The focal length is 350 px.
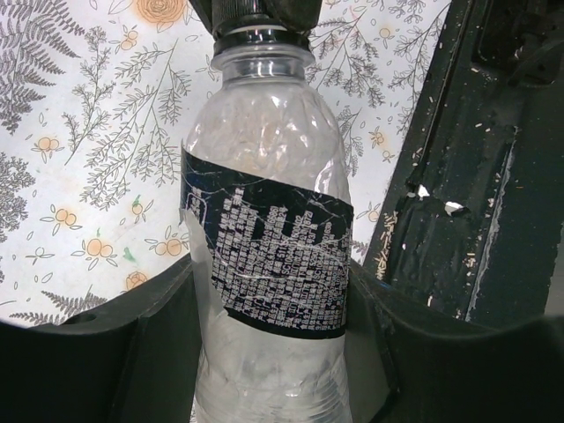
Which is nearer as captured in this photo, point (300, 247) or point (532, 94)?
point (300, 247)

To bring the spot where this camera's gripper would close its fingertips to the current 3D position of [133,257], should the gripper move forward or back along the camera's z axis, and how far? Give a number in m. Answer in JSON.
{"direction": "forward", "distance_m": 0.112}

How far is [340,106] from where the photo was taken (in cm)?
28.3

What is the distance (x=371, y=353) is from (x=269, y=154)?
5.7cm

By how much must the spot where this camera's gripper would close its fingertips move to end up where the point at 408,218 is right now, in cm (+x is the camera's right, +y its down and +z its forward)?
(10.8, -1.5, 12.7)

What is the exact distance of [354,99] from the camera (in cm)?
28.4

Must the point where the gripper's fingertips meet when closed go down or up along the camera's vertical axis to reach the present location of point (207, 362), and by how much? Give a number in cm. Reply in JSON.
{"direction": "down", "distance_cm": 2.8}

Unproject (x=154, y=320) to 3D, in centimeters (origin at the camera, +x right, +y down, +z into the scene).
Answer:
(-2.8, 2.4, 8.0)

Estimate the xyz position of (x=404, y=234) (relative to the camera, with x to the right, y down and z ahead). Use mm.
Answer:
(103, 16, 274)

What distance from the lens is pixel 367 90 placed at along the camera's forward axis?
11.23 inches

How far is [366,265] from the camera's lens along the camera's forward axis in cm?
27.2

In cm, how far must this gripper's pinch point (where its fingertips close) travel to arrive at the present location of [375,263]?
15.4

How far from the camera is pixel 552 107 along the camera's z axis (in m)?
0.287

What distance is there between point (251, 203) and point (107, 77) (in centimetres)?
26.0

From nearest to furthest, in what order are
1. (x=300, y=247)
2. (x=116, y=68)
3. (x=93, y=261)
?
1. (x=300, y=247)
2. (x=93, y=261)
3. (x=116, y=68)

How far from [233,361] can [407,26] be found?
0.310m

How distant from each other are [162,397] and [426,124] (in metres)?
0.280

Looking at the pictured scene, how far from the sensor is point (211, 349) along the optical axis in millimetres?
103

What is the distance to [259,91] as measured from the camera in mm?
94

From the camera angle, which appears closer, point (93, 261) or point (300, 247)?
point (300, 247)

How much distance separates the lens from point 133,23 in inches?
11.41

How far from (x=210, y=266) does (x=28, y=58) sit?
30.0cm

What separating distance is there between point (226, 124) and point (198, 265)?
0.041 metres

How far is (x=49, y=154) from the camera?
27.1cm

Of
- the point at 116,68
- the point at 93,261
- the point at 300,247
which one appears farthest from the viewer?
the point at 116,68

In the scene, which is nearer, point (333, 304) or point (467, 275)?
point (333, 304)

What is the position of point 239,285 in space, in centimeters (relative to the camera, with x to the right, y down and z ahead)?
(-1.0, 1.9, 9.2)
